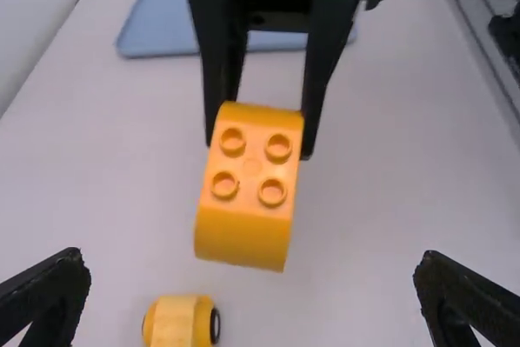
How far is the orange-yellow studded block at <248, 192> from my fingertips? Estimated at 2.6 centimeters.
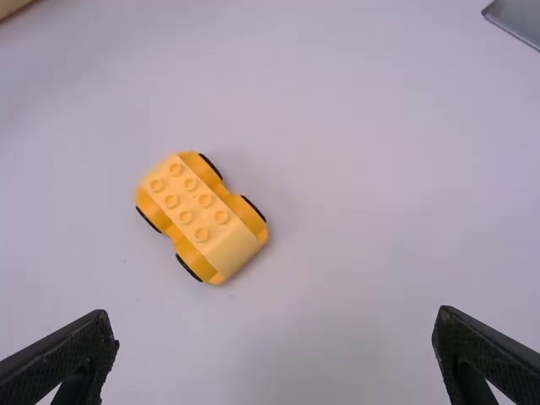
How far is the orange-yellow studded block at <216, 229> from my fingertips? Estimated at 11.6 centimeters.
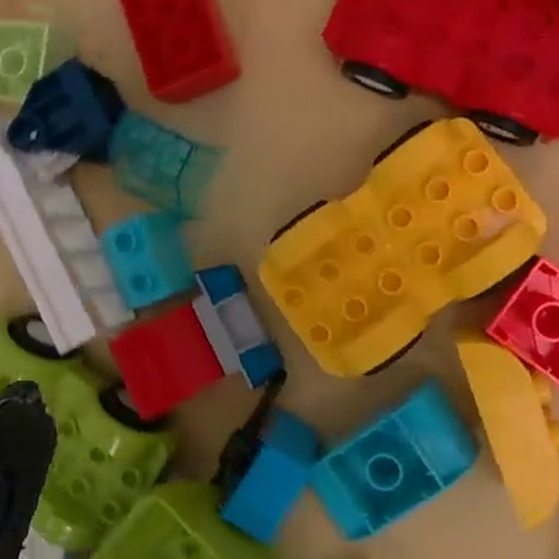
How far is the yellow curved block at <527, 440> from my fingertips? Estimated at 12.0 centimeters.
